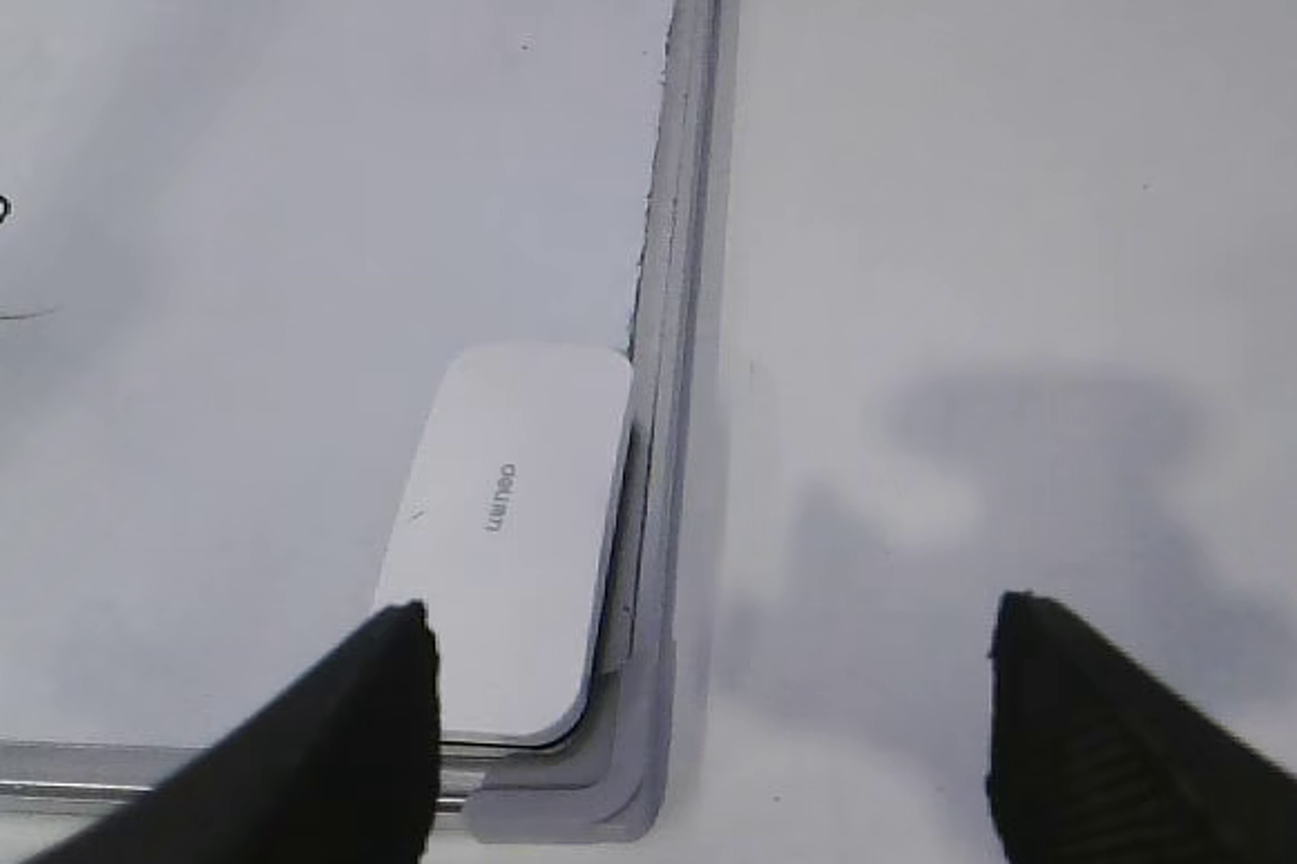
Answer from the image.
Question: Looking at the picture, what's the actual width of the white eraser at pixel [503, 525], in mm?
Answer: 63 millimeters

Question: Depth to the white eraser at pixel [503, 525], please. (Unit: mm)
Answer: 317 millimeters

